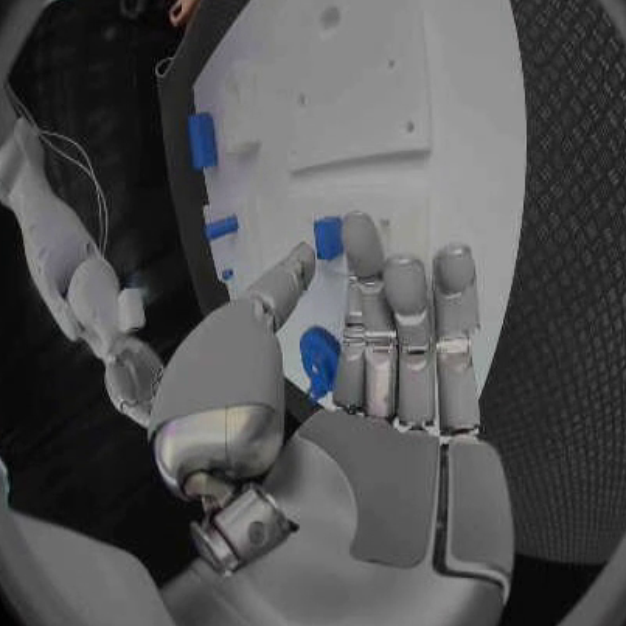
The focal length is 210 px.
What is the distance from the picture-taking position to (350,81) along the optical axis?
0.095m

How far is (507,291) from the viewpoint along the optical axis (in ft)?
0.278

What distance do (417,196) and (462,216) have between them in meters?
0.026

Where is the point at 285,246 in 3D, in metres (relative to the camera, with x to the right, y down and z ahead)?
(-0.027, -0.051, 0.201)

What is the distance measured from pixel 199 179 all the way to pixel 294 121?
0.905 ft

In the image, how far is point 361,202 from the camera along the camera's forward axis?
0.122 meters

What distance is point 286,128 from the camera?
0.146 metres

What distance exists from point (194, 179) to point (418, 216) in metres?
0.402

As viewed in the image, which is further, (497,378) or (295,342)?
(295,342)

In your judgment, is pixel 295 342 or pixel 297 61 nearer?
pixel 297 61

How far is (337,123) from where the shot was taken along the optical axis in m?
0.112

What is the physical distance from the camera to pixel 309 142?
131 millimetres

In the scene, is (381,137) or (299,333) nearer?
(381,137)

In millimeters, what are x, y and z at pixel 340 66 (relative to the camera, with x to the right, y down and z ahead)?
(15, -120, 94)

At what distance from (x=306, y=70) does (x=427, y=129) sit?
0.093 meters

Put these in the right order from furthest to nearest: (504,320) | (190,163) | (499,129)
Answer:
(190,163), (504,320), (499,129)

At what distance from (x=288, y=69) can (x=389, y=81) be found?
0.288 feet

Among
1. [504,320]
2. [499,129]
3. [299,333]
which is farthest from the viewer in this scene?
[299,333]

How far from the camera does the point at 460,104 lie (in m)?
0.068

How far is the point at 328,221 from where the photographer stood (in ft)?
0.440

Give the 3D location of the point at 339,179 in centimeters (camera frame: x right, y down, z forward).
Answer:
(1.8, -7.3, 13.4)

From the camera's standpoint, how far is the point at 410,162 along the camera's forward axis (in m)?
0.098

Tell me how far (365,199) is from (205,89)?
28.0cm
